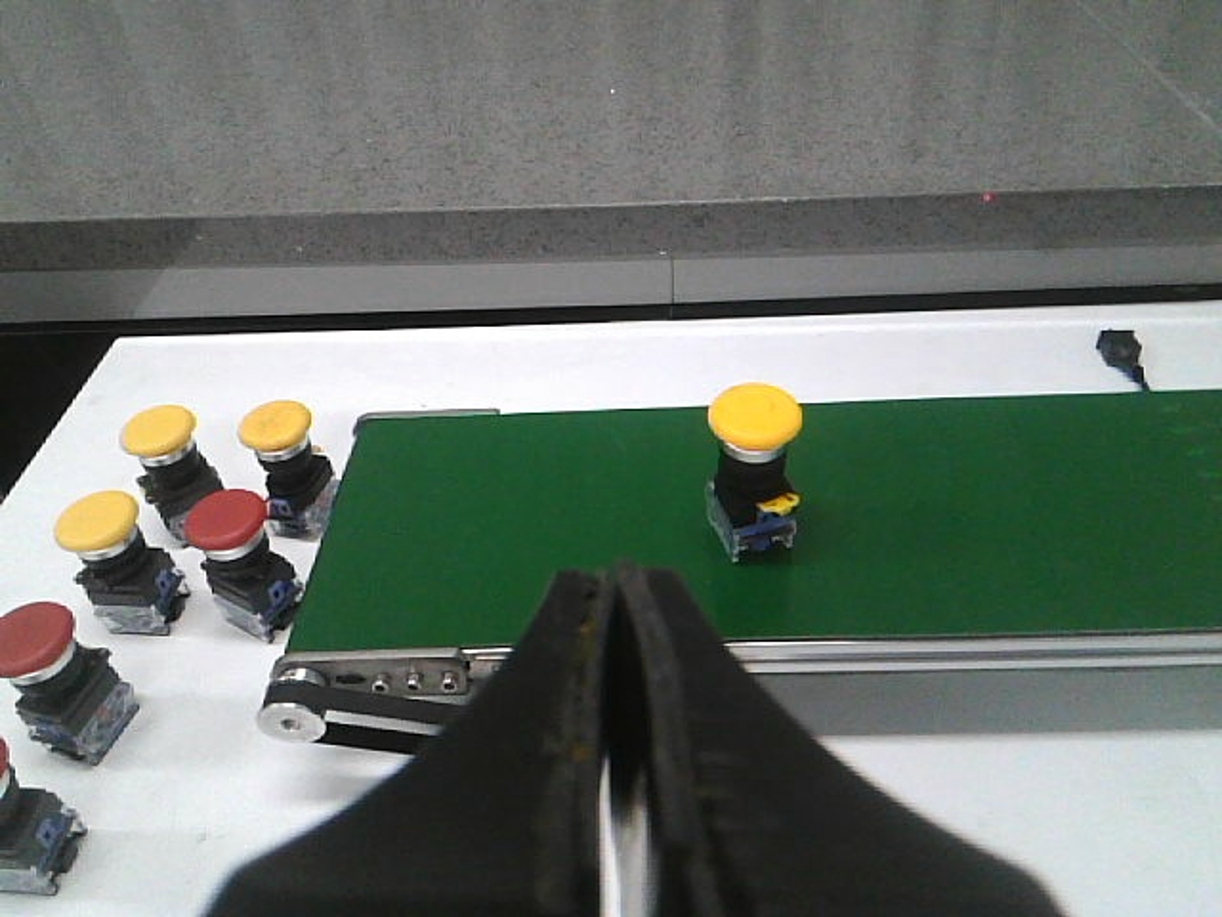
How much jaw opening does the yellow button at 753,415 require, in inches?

Roughly 1.5 inches.

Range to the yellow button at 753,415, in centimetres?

I'd say 39.5 centimetres.

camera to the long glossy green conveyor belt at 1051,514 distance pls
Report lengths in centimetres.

Somewhere near 42.9 centimetres.

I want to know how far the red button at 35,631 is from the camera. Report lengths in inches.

It's 15.8 inches away.

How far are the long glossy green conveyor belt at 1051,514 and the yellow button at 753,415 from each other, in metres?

~0.151 metres

